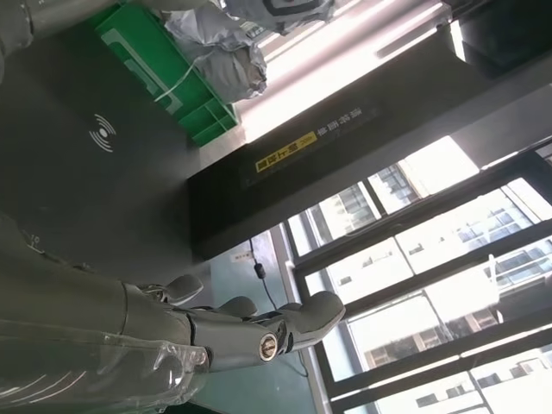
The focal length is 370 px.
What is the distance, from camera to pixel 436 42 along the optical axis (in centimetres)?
49.7

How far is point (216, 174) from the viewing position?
22.41 inches

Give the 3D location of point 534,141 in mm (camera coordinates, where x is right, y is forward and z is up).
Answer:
(2119, 3233, 536)

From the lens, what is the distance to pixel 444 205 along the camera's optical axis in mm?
3508

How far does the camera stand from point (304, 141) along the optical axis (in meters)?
0.519

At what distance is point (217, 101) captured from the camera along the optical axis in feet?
2.373

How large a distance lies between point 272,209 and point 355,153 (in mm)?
127

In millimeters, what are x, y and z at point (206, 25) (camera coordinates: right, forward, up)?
(-118, 619, 306)

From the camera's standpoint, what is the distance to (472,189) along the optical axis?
11.273 feet

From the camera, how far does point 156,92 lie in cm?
67.6

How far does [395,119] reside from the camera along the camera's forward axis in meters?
0.471

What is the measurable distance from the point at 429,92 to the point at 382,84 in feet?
0.208

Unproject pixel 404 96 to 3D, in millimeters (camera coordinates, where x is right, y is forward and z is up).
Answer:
(160, 480, 139)

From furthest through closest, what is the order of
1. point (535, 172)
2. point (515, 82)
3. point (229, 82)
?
point (535, 172) → point (229, 82) → point (515, 82)

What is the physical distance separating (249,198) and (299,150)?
0.313 feet

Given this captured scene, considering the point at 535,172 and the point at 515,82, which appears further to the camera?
the point at 535,172

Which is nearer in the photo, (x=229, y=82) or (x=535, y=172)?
(x=229, y=82)

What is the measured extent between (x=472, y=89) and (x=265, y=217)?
28.8 centimetres

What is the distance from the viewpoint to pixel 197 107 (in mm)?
723

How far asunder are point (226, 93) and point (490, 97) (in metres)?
0.440

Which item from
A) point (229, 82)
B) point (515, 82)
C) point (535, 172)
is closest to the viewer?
point (515, 82)

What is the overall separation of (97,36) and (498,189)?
3550mm

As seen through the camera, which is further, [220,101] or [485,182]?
[485,182]
